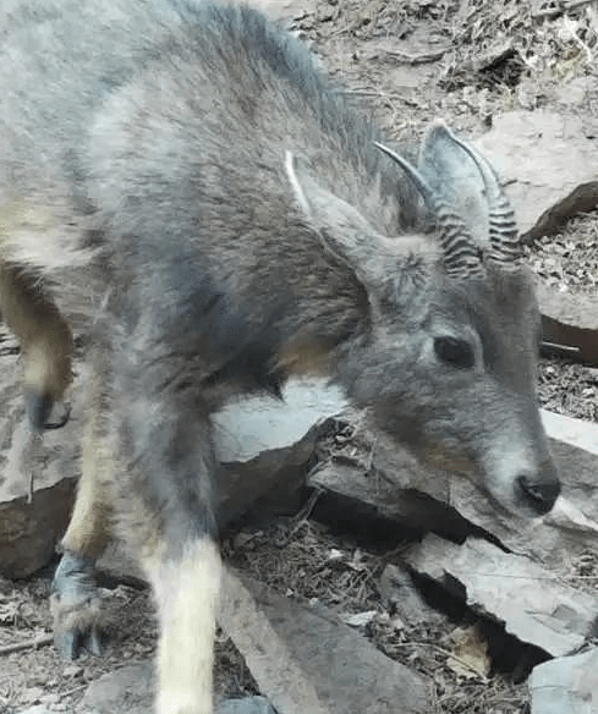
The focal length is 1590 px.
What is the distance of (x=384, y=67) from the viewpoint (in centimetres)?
855

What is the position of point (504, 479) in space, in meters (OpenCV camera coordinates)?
(0.62, 0.37, 4.82)

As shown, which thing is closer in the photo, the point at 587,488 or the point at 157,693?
the point at 157,693

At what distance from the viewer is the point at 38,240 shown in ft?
18.1

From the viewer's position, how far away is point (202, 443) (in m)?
5.08

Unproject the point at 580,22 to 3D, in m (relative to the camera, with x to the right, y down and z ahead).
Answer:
(1.46, -1.74, 8.32)

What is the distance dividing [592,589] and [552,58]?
11.8 ft

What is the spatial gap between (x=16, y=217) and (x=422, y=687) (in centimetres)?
217

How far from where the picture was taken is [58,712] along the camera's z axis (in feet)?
16.4

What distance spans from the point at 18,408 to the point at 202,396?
1.43 m

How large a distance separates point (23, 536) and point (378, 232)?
5.99 ft

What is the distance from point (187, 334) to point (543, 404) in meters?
2.08

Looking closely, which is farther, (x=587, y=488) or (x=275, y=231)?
(x=587, y=488)

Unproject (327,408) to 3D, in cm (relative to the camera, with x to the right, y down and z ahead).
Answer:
(11, 20, 616)

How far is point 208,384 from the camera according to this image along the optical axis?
16.7ft

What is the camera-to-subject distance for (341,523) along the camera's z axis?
6.16 m

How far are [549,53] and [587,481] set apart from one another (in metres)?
3.16

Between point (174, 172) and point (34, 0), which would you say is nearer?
point (174, 172)

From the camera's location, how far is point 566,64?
8196 mm

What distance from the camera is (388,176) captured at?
5152 mm

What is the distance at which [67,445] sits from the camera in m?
6.04
